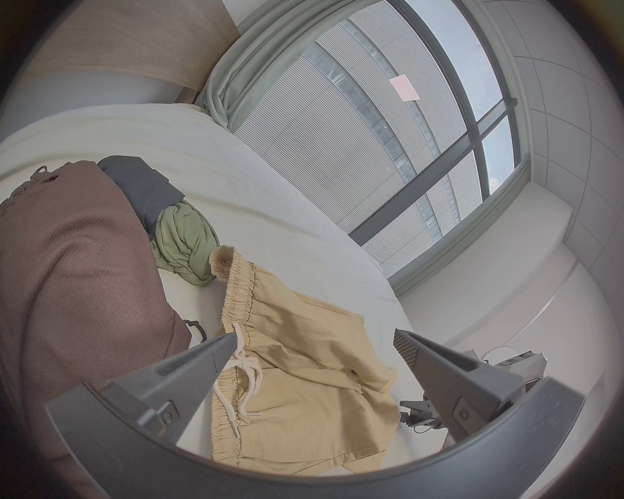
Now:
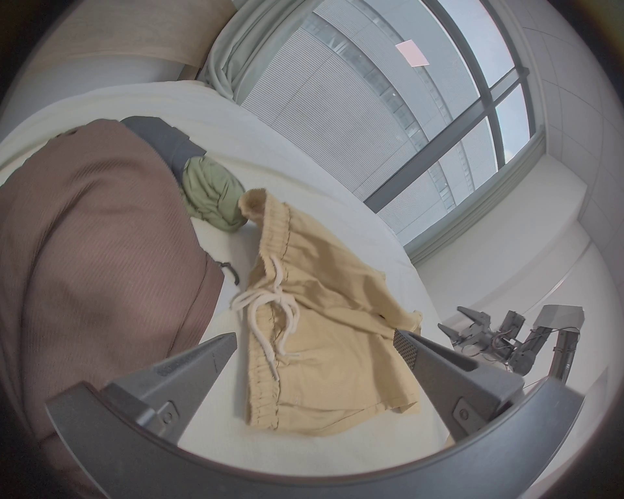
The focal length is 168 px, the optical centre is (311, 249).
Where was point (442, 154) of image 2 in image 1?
[430, 187]
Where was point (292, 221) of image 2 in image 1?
[255, 289]
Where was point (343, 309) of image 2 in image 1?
[309, 369]
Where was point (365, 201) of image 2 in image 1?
[351, 233]
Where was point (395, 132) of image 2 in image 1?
[383, 166]
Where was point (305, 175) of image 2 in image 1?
[289, 212]
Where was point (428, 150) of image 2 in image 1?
[416, 182]
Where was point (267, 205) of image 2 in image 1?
[232, 272]
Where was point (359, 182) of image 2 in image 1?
[347, 211]
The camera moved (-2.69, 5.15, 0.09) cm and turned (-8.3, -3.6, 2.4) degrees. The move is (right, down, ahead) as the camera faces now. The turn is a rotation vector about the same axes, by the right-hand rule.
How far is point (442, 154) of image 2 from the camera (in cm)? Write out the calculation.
In image 1: (430, 187)
Lens distortion: too large to triangulate
Depth by eye ≈ 105.4 cm
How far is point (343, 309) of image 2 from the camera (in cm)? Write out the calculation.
In image 1: (309, 369)
Lens distortion: too large to triangulate
Depth by eye ≈ 23.3 cm
